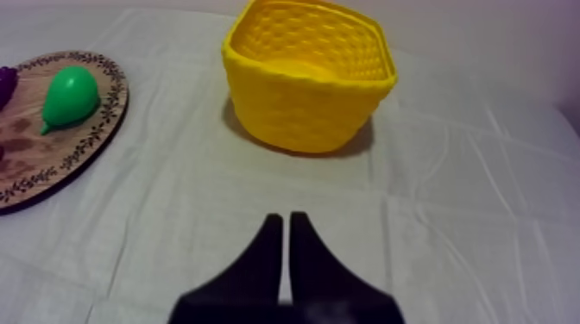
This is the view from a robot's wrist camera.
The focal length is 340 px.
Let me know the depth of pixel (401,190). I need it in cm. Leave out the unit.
36.8
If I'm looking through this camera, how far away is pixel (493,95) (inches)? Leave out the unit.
23.1
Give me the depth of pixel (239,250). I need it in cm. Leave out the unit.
28.2
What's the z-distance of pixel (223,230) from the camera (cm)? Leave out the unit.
29.4
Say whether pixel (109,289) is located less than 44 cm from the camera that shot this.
yes
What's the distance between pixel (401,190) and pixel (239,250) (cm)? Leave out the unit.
19.3
